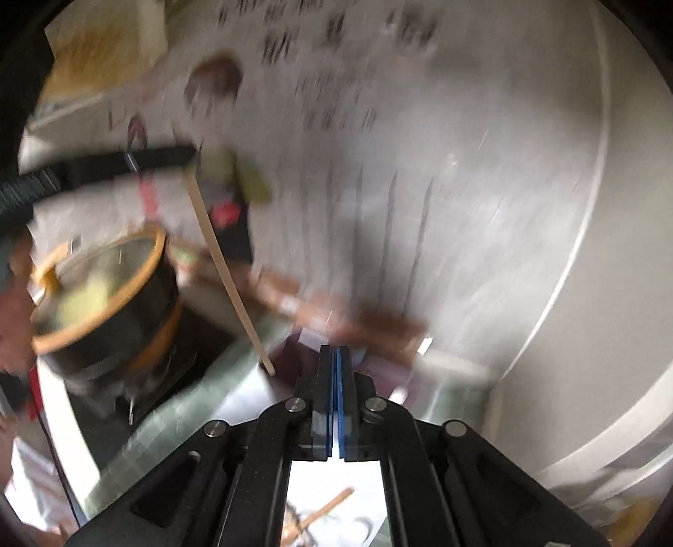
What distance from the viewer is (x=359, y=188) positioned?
29.3 cm

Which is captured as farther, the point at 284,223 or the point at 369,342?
the point at 369,342

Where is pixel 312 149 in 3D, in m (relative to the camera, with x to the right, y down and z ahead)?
(-0.029, -0.170, 0.291)

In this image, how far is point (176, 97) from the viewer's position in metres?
0.336

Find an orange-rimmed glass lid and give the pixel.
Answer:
(101, 290)

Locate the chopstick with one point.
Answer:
[223, 261]

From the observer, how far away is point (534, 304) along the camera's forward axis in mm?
249

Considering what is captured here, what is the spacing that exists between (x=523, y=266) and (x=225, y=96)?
1.552 feet

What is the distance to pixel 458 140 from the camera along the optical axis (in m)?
0.206

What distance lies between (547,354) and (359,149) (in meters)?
0.317

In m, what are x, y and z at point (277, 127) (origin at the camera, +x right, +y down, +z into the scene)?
(-0.078, -0.211, 0.293)

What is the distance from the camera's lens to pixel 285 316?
1.620 ft

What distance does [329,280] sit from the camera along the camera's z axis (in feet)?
1.319

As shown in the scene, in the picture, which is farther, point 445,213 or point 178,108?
point 178,108

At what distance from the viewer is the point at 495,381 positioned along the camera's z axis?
13.00 inches

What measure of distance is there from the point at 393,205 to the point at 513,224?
0.140 metres

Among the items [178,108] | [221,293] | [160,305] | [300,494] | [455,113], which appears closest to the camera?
[455,113]

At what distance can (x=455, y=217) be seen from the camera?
0.834ft

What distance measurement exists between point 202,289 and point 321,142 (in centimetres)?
49.5
